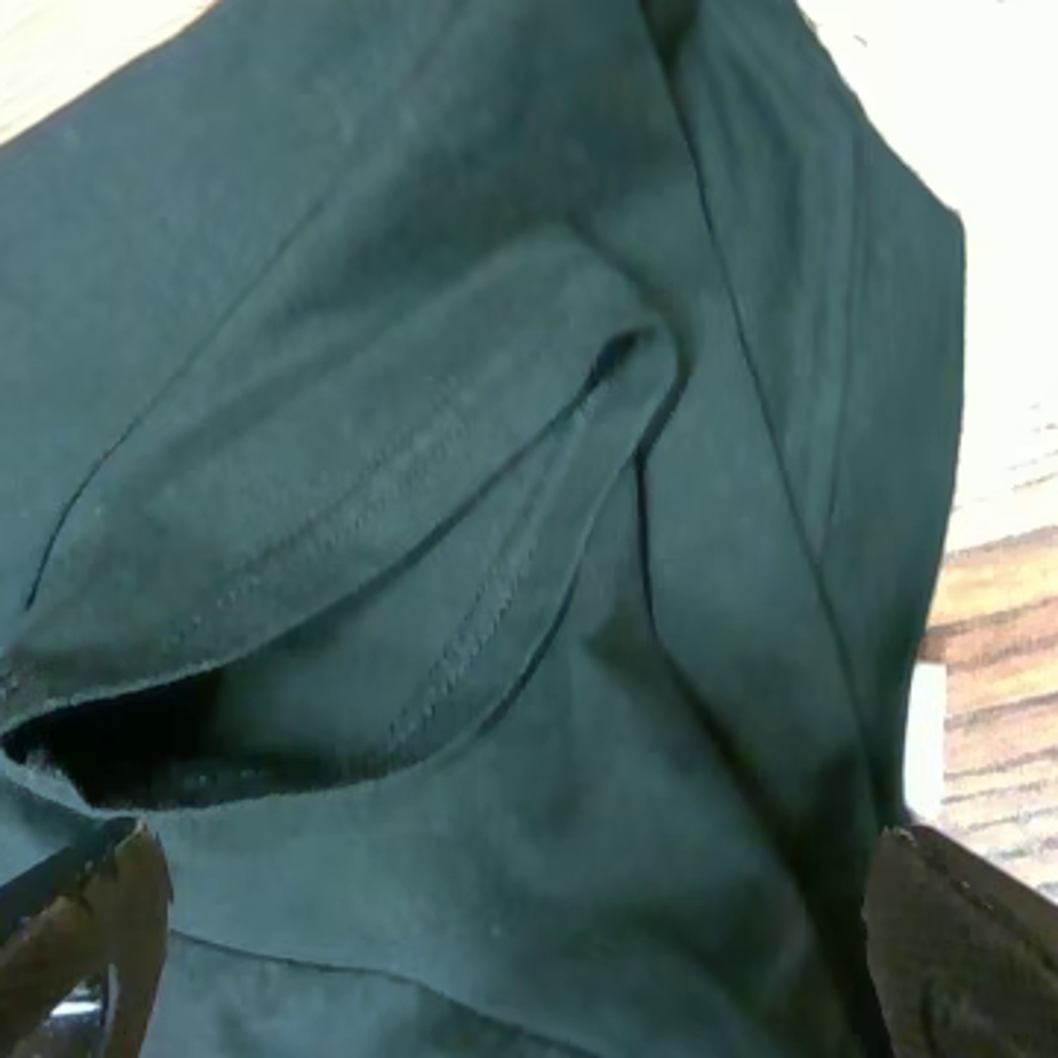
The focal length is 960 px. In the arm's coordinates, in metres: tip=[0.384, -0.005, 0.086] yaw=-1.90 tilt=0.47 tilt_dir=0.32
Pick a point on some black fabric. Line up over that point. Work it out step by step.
Black fabric: at (304, 489)
Spot straight below the gripper: (651, 691)
Offset right in the image ≈ -0.072 m
Offset up in the image ≈ 0.037 m
Image right, in the arm's axes = (cos(yaw), sin(yaw)) = (cos(-1.90), sin(-1.90)) = (-0.323, -0.946)
Image up, in the arm's axes = (-sin(yaw), cos(yaw)) = (0.946, -0.323)
Move = offset right * image right + offset up * image up = -0.072 * (-0.323, -0.946) + 0.037 * (0.946, -0.323) = (0.058, 0.056) m
New position = tip + move = (0.384, -0.005) + (0.058, 0.056) = (0.442, 0.051) m
Length of the move = sqrt(0.058^2 + 0.056^2) = 0.081 m
Lined up before moving (within 0.02 m)? 0.081 >= 0.02, so no
